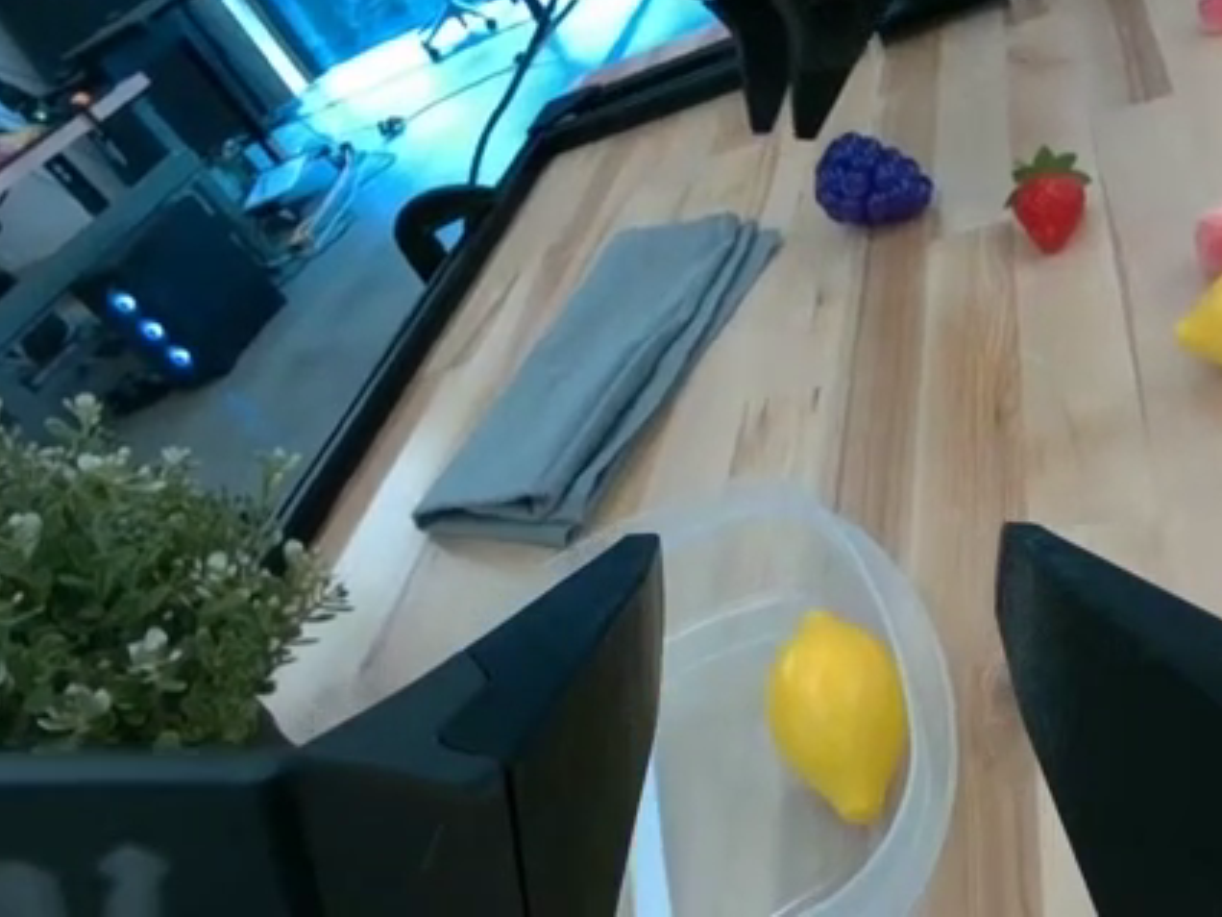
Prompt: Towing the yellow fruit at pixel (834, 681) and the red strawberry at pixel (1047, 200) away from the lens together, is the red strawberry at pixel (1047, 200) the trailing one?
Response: no

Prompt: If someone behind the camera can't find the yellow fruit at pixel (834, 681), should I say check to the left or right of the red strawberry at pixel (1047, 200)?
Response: left

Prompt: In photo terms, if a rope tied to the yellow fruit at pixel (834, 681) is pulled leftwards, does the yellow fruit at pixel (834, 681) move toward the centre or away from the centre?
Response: toward the centre

